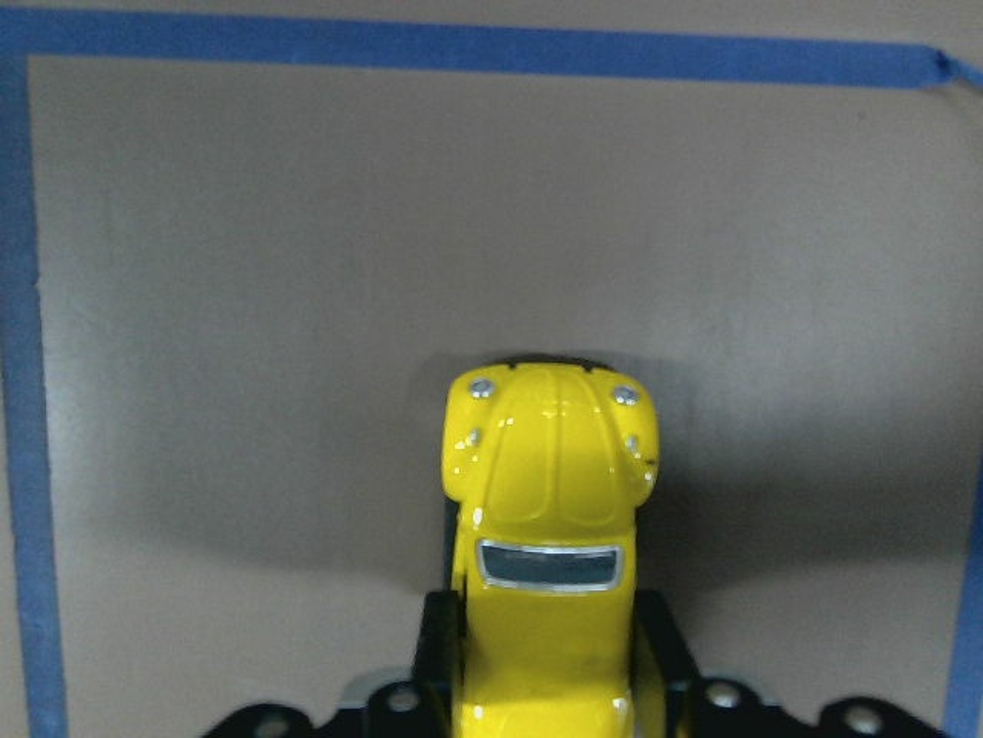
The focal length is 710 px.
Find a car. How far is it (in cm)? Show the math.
Position in the image: (550, 438)
Opposite edges: (453, 547), (635, 547)
Span in pixels = 635 − 453 = 182 px
True span ≈ 3.9 cm
Distance from the camera = focal length × true span ÷ span in pixels = 710 × 3.9 ÷ 182 = 15.2 cm
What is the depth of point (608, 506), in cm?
14.8
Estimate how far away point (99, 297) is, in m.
0.169
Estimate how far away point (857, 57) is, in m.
0.166
